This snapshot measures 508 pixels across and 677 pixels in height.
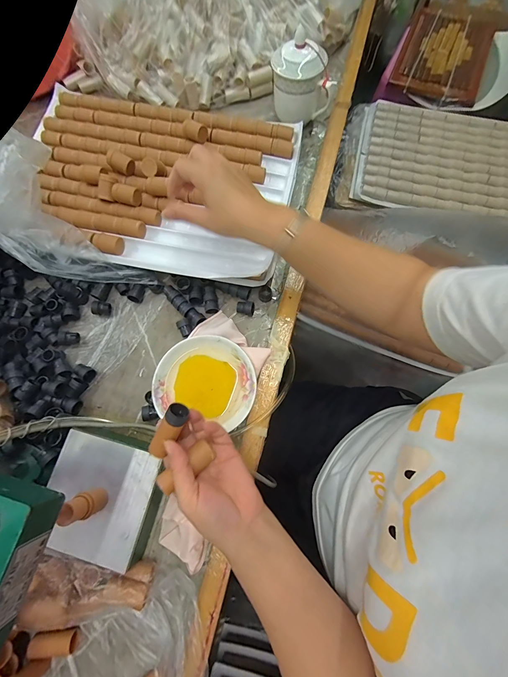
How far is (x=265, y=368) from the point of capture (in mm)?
395

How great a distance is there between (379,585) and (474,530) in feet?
0.269

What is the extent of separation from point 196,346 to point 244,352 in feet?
0.226

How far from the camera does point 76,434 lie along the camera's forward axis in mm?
347

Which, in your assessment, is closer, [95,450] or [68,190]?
[95,450]

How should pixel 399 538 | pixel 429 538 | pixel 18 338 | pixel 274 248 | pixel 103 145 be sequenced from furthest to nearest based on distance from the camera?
pixel 103 145
pixel 18 338
pixel 274 248
pixel 399 538
pixel 429 538

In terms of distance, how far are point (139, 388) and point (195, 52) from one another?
60.1 centimetres

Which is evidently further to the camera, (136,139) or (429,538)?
(136,139)

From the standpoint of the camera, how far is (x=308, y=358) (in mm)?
767

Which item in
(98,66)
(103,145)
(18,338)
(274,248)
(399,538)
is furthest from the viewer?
(98,66)

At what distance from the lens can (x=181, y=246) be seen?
0.420 metres

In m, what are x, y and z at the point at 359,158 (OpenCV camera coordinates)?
(0.269, -0.458, 0.741)

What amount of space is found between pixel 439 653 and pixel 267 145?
1.930 feet

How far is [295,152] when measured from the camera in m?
0.480

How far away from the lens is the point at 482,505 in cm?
18.1

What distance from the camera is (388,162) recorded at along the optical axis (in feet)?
2.343

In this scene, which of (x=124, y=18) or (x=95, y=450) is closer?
(x=95, y=450)

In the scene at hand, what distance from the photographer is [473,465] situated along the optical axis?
19.4cm

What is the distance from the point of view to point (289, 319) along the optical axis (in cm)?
41.8

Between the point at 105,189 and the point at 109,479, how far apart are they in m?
0.391

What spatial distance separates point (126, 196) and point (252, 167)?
0.197 m

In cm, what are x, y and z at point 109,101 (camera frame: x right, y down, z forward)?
(-24.9, -40.9, 50.4)

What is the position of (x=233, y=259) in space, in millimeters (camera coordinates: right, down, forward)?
(-28, -110, 406)
